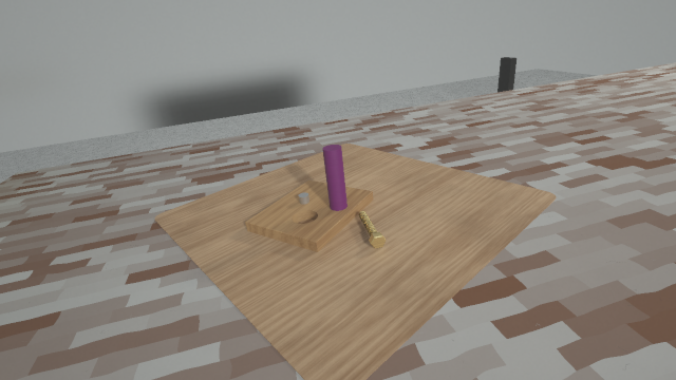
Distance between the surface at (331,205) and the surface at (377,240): 7 cm
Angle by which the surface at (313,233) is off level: 0°
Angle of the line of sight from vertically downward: 65°
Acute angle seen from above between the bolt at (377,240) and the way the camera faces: 9°
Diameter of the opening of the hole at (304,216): 3 cm
